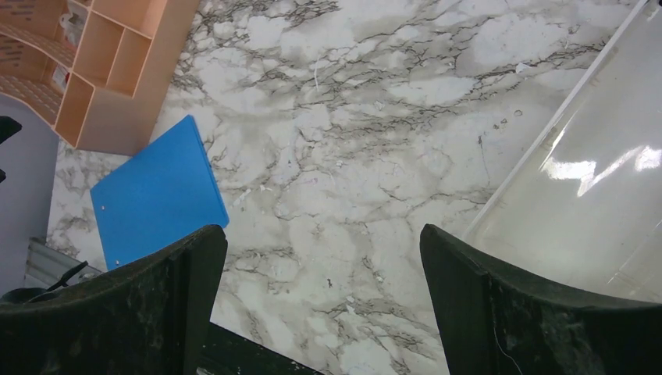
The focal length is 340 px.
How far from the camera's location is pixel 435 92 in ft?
0.996

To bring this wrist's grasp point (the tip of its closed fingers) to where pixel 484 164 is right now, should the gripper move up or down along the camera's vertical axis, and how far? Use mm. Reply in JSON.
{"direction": "up", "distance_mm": 40}

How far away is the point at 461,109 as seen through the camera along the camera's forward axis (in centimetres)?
29.3

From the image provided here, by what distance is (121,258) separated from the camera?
0.478m

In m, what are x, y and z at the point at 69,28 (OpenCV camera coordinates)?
(-0.455, -0.278, 0.578)

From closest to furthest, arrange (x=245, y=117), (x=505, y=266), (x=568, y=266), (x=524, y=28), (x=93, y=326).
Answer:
(x=93, y=326) → (x=505, y=266) → (x=568, y=266) → (x=524, y=28) → (x=245, y=117)

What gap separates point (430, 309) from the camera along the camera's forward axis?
0.297 metres

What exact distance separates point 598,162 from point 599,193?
0.073ft

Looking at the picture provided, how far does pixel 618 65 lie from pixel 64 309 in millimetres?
333

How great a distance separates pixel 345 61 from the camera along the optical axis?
0.347m

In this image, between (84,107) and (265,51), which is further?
(84,107)

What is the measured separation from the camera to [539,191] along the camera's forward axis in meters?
0.262

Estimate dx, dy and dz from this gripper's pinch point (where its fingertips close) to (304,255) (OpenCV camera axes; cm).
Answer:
(-2.4, 5.1, 21.0)

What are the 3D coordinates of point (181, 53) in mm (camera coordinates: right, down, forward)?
(-209, -187, 464)

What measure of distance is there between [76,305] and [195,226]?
1.266 feet

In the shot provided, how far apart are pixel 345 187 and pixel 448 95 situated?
128 millimetres

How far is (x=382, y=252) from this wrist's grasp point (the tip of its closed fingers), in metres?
0.183

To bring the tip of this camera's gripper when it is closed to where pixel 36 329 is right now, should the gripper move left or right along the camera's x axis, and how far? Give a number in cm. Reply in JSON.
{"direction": "left", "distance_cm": 4.4}

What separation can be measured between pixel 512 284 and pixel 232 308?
1.245ft

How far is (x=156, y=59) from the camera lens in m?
0.442

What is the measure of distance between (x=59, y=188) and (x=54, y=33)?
0.272 m

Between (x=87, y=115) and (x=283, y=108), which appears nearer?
(x=283, y=108)

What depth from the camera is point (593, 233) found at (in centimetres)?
24.5

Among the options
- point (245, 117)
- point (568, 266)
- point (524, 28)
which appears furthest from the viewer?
point (245, 117)

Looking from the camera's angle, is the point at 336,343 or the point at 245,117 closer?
the point at 336,343

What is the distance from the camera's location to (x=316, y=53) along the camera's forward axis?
363 mm

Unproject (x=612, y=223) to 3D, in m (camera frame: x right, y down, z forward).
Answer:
(0.201, 0.024, 0.240)
